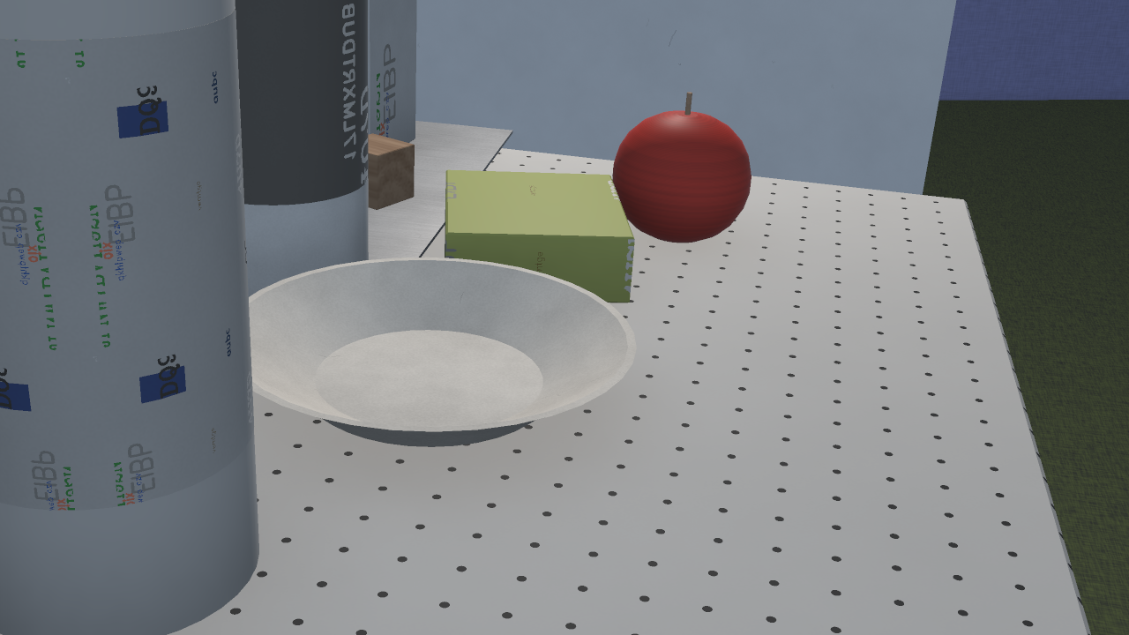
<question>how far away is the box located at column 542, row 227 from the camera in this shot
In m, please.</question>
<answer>roughly 0.533 meters</answer>
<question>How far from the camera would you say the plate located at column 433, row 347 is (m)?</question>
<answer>roughly 0.476 meters</answer>
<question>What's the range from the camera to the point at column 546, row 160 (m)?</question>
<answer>roughly 0.719 meters</answer>
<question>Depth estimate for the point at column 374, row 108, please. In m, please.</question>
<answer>roughly 0.675 meters</answer>
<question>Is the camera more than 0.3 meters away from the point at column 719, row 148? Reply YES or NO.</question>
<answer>YES</answer>
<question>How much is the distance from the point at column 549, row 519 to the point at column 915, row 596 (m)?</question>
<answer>roughly 0.106 meters</answer>
